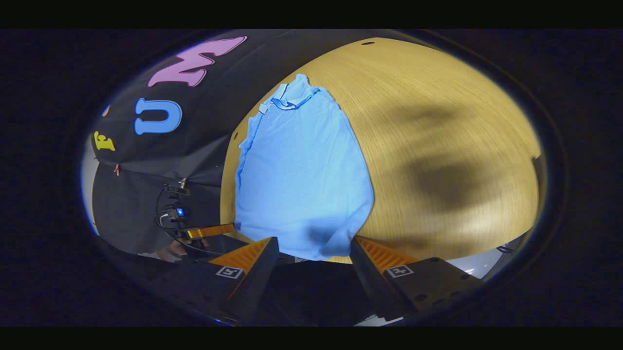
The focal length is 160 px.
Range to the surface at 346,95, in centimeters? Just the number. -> 23.0
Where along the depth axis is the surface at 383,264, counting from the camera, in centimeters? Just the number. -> 8.5
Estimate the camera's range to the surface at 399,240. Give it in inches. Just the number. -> 5.1
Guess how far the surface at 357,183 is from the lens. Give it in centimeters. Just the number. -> 18.3
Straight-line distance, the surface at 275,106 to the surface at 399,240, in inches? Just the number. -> 18.9
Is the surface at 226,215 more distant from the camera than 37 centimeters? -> yes
